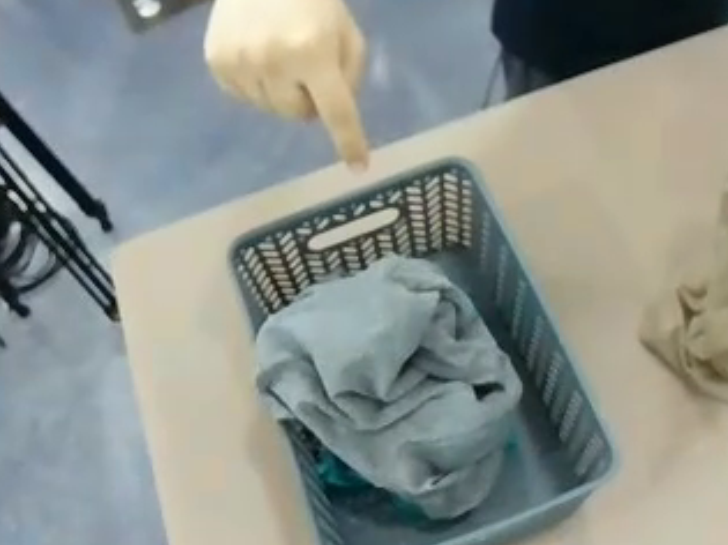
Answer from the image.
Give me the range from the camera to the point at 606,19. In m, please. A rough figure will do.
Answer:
It's about 0.87 m away.
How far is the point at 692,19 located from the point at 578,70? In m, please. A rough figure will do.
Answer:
The distance is about 0.15 m.
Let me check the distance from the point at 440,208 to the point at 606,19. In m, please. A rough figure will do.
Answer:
approx 0.32 m
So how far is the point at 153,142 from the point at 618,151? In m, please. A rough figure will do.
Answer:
About 1.32 m, straight-line.
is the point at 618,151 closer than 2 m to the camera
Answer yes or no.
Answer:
yes
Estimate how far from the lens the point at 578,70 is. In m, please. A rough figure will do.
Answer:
Looks like 0.94 m.
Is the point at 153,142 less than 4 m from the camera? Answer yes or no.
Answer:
yes
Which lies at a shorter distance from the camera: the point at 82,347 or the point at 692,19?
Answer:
The point at 692,19 is in front.
